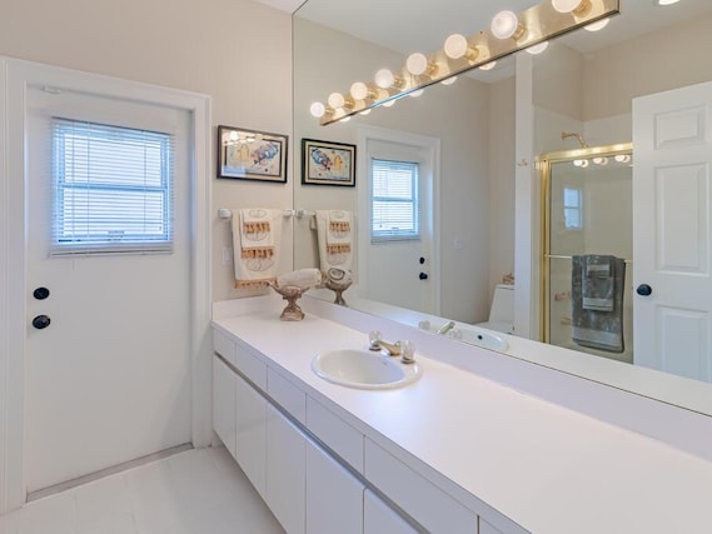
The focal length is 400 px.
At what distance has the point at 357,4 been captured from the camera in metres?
2.30

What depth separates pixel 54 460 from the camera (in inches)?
83.2

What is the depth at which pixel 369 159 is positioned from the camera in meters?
2.27

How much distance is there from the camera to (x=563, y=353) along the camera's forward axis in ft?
4.21

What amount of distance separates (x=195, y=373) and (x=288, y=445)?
1.13 m

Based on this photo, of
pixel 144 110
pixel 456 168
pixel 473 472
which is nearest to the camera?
pixel 473 472

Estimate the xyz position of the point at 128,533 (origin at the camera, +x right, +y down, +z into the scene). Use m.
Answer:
(-0.98, 1.15, 1.79)

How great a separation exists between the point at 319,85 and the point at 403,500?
92.1 inches

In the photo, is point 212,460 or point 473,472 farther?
point 212,460

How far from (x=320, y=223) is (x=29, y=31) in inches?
64.9

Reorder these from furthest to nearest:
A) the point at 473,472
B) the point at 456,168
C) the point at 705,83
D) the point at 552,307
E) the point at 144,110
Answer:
the point at 144,110
the point at 456,168
the point at 552,307
the point at 705,83
the point at 473,472

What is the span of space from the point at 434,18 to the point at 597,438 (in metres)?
1.74

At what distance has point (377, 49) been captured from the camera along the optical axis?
7.06 ft

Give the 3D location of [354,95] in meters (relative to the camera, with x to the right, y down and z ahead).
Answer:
(0.00, -0.96, 2.26)

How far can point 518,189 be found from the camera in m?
1.52

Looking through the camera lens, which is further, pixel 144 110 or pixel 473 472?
pixel 144 110

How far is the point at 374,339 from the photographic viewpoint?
174 cm

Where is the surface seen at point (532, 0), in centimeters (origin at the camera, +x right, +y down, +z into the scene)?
(61, -92, 137)

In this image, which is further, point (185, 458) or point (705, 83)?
point (185, 458)

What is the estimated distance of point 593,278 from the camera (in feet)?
4.29

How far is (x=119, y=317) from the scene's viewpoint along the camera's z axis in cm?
226

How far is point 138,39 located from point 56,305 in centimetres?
144

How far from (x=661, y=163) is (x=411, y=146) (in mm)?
1128
